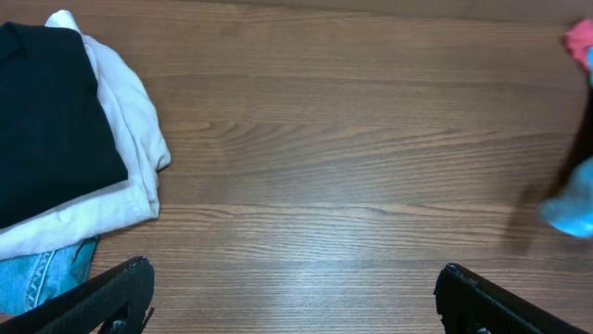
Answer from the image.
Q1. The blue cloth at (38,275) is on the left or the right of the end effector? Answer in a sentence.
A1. The blue cloth at (38,275) lies to the gripper's left.

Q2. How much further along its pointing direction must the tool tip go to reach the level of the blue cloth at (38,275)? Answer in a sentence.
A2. Depth-wise, along the approach, the blue cloth at (38,275) lies in front of the fingers by 14.6 cm.

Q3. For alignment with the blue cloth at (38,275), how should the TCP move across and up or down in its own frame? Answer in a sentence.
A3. The alignment correction needed for the blue cloth at (38,275) in gripper coordinates is 25.6 cm left and 15.3 cm down.

